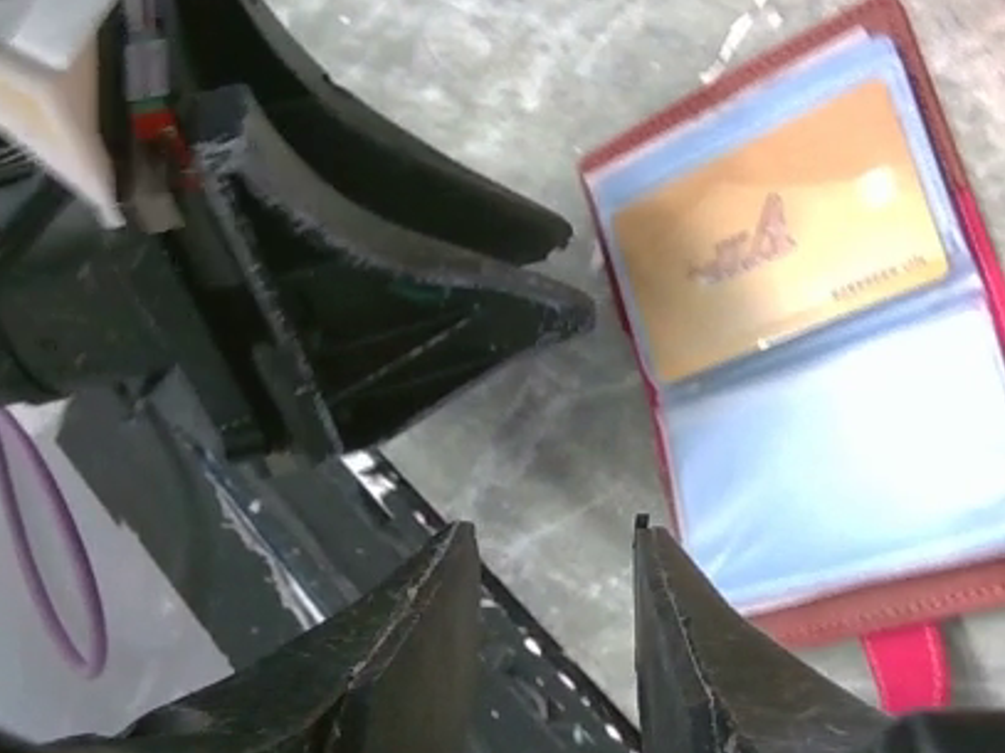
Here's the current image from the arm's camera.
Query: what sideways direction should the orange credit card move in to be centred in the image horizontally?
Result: Left.
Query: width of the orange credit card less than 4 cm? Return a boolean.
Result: False
